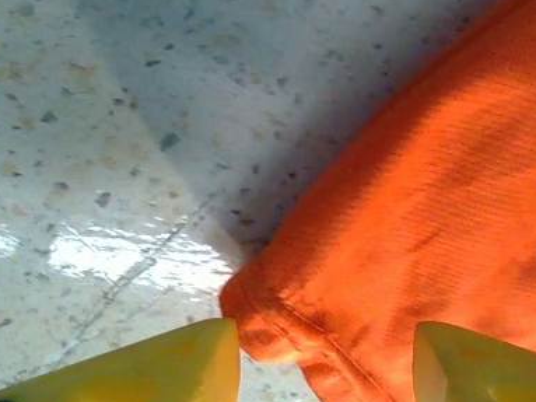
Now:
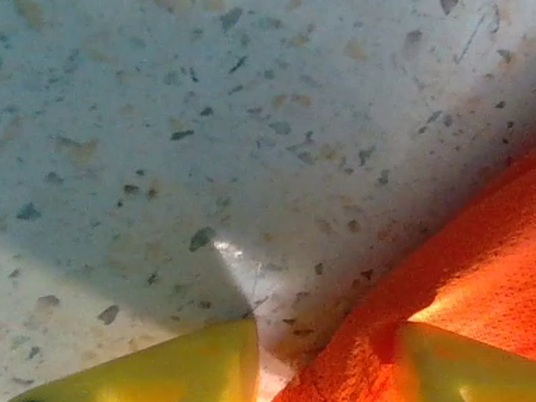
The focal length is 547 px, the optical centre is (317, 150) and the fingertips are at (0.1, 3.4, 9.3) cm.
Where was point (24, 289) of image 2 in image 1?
[44, 176]
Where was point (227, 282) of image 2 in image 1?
[188, 177]
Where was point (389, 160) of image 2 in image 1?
[300, 86]
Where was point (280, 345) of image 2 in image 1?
[230, 230]
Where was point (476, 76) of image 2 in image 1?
[357, 25]
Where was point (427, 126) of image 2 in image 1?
[325, 61]
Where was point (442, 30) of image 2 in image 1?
out of view
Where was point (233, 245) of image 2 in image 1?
[191, 148]
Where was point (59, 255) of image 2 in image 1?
[69, 150]
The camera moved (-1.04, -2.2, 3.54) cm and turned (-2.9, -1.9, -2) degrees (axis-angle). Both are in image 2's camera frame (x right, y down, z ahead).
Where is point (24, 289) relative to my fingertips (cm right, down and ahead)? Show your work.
Match in image 1: (44, 176)
Lens distortion: small
Without the rotation = (44, 176) rotated by (2.9, 1.9, 2) degrees = (66, 139)
Shift in y = 139 - 289 = -150 px
Pixels from centre = 139 - 150 = -11 px
Depth = (focal length · move down - pixels from centre · move ahead) / shift = (547 · (-2.2) - (-11) · 3.54) / (-150) = (-1203.4 - (-38.94)) / (-150) = -1164.46 / (-150) = 7.8 cm
Right of the camera = (x - centre x) · depth / focal length = (24 - 317) · 7.8 / 547 = -4.2 cm
Down from the camera = (y - centre y) · depth / focal length = (289 - 150) · 7.8 / 547 = 2.0 cm
Offset = (right, down, depth) - fingertips = (-4.2, 2.0, 7.8) - (0.1, 3.4, 9.3) = (-4.3, -1.4, -1.5) cm
Would the fingertips close on that exact spot? no
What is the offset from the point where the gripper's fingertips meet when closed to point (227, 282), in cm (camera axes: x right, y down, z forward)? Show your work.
Match in image 1: (188, 177)
Lens distortion: small
Without the rotation = (188, 177) rotated by (2.9, 1.9, 2) degrees = (207, 145)
Shift in y = 145 - 282 = -137 px
Pixels from centre = 145 - 150 = -5 px
Depth = (focal length · move down - pixels from centre · move ahead) / shift = (547 · (-2.2) - (-5) · 3.54) / (-137) = (-1203.4 - (-17.7)) / (-137) = -1185.7 / (-137) = 8.7 cm
Right of the camera = (x - centre x) · depth / focal length = (227 - 317) · 8.7 / 547 = -1.4 cm
Down from the camera = (y - centre y) · depth / focal length = (282 - 150) · 8.7 / 547 = 2.1 cm
Offset = (right, down, depth) - fingertips = (-1.4, 2.1, 8.7) - (0.1, 3.4, 9.3) = (-1.5, -1.3, -0.6) cm
Would the fingertips close on that exact spot? maybe
